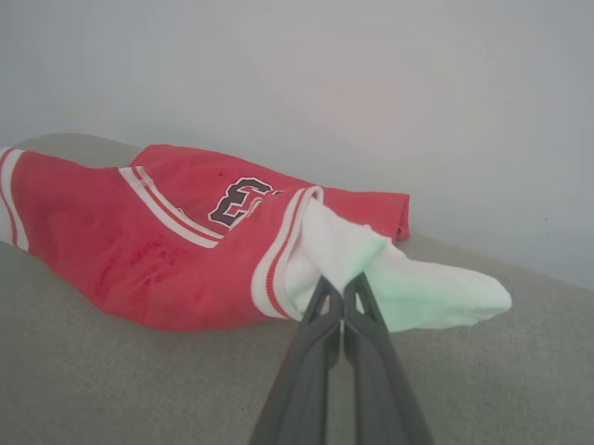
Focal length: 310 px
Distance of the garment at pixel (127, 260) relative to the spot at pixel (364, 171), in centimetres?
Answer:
29.9 centimetres
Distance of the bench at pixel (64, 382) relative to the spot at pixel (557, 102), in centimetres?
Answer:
48.2 centimetres
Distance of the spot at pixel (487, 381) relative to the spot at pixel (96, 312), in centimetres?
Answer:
30.4 centimetres
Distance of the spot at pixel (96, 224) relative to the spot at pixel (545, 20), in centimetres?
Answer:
41.8 centimetres
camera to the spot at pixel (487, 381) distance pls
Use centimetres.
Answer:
19.2 centimetres
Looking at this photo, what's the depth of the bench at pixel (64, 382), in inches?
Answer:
9.0 inches
